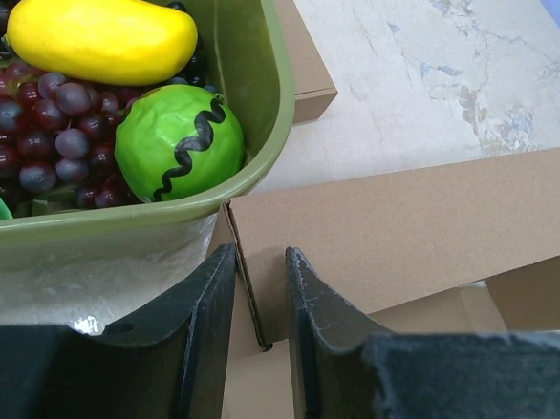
Which sideways error, right or left from the camera's view, does the yellow mango near (81, 30) have when the gripper is the reference? Answer: Left
In a list sorted by increasing x-coordinate, would an object exactly at the image centre come after or before the green ball near (180, 141)? Answer: After
Would you be wrong to say the green ball near (180, 141) is in neither the centre nor the right of the picture? Answer: No
If a curtain were drawn across the photo starting from the right edge, would the yellow mango near (81, 30) be hidden before the centre is? Answer: No
